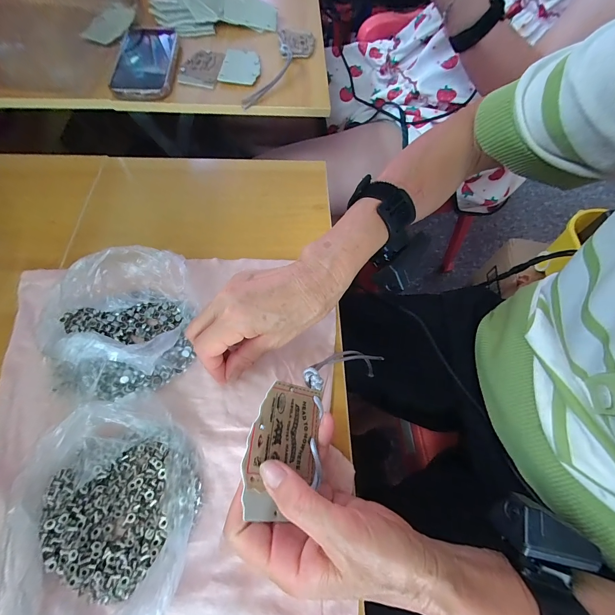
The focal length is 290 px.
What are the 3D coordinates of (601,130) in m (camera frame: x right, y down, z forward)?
(0.197, -0.119, 0.198)

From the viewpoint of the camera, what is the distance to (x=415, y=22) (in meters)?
0.552

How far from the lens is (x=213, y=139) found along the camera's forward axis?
636mm

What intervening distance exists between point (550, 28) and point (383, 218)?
46.6 cm

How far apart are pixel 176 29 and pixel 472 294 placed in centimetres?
61.4

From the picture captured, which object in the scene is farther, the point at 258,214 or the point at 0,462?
the point at 258,214

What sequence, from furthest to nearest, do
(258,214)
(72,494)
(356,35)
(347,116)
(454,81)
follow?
(356,35), (347,116), (454,81), (258,214), (72,494)

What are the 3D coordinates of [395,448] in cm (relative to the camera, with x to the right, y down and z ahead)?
(20.8, 33.3, 69.6)

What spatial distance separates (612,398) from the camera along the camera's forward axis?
21.8cm

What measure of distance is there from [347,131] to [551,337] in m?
0.491

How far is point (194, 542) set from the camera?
0.701 feet

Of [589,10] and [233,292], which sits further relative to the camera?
[589,10]

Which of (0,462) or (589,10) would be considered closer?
(0,462)

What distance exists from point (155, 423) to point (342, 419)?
0.154 m

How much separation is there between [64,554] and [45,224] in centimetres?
32.9

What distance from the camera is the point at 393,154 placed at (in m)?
0.568

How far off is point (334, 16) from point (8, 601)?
37.81 inches

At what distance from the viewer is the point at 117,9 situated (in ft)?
1.487

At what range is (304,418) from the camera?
8.68 inches

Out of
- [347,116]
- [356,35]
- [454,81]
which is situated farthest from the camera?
[356,35]

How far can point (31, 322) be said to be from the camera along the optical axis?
0.281m

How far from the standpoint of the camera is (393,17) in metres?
0.616

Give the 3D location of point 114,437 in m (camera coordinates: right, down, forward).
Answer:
(-0.150, 0.101, 0.229)
